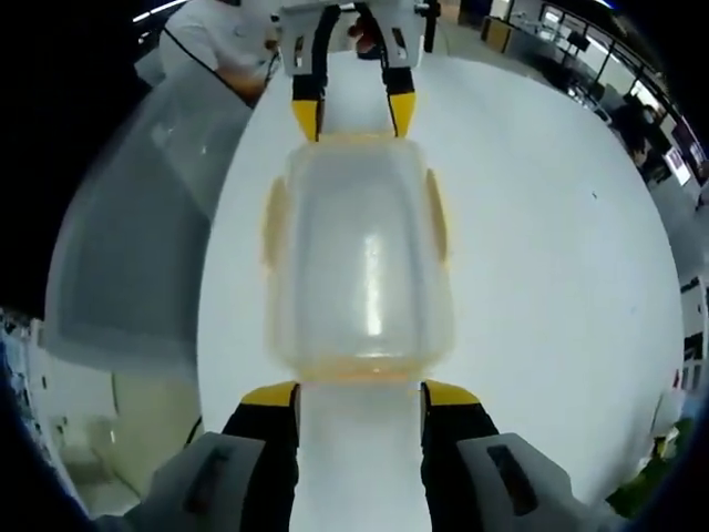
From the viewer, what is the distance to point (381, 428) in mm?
166

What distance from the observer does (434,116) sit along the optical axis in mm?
281

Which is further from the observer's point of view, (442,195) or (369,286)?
(442,195)

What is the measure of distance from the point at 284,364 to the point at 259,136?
31.0 cm

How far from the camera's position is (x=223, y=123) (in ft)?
0.932

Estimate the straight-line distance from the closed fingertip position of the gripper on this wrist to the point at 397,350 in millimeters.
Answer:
49

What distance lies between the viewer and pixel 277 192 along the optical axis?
0.802 ft

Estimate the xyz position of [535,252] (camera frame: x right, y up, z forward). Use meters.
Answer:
(0.197, 0.024, 0.207)

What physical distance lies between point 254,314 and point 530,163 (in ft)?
1.338

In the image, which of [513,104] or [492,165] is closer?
[492,165]

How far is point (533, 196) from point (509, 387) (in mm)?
232

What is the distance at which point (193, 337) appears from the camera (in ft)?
0.679

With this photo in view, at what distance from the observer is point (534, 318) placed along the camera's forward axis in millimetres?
185

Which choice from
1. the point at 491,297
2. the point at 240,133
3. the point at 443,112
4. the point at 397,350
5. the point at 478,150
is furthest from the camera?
the point at 240,133

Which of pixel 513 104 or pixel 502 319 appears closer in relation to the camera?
pixel 502 319

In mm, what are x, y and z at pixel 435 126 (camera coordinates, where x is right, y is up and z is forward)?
(109, 208, 272)

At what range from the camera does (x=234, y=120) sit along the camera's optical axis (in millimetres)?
300

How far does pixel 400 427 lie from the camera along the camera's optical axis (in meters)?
0.166

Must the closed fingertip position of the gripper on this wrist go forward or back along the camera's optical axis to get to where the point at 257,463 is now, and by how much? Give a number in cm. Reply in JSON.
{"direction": "back", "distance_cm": 8.4}

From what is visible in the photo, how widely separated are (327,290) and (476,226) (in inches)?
6.44

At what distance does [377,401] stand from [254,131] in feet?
1.283

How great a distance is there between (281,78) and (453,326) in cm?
56.0

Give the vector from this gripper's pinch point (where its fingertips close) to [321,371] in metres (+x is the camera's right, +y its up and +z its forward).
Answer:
(-0.040, -0.022, 0.045)

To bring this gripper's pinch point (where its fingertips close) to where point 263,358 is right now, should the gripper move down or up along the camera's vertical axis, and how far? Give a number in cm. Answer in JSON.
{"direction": "down", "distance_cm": 2.1}

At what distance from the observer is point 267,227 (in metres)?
0.231

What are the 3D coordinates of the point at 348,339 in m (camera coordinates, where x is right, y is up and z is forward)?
(-0.008, -0.050, 0.175)

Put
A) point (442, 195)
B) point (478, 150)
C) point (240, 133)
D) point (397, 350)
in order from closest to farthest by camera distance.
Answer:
point (397, 350)
point (442, 195)
point (478, 150)
point (240, 133)
